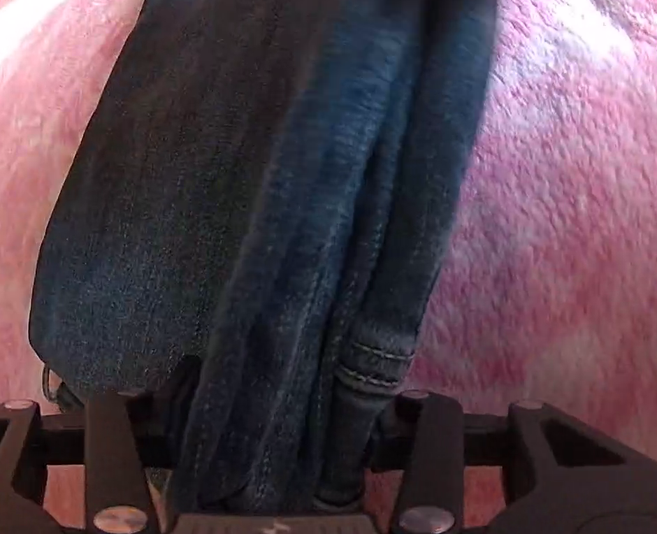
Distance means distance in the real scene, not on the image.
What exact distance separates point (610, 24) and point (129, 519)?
0.599 feet

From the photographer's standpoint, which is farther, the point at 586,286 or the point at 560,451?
the point at 586,286

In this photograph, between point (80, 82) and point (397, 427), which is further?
point (80, 82)

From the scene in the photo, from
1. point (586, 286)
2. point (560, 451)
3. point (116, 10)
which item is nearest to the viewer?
point (560, 451)

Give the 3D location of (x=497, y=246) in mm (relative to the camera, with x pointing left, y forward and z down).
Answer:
(-51, 152, -6)

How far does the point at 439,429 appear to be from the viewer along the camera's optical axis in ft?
0.295

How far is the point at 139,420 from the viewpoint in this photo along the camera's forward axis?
0.097 meters

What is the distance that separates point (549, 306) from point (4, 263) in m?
0.420

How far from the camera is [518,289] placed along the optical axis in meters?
0.145

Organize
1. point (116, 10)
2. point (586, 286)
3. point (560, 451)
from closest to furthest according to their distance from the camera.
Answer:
point (560, 451) → point (586, 286) → point (116, 10)

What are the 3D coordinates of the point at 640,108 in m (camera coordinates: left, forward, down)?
(-0.095, 0.131, -0.046)

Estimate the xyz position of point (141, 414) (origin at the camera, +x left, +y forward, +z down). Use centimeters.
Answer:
(3.8, 9.8, 3.1)

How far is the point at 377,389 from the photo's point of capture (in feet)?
0.361

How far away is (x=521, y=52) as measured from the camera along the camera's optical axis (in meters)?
0.157

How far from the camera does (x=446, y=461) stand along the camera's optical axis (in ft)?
0.260

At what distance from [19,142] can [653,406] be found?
20.26 inches

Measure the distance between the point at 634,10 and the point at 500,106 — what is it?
0.061m

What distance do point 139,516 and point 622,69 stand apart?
0.553 ft

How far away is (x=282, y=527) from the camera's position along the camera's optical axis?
0.205 feet

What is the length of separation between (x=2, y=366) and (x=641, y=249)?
1.382 feet

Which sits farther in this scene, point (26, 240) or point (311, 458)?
point (26, 240)

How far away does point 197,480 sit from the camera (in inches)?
3.99

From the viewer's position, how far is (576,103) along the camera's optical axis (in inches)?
5.65
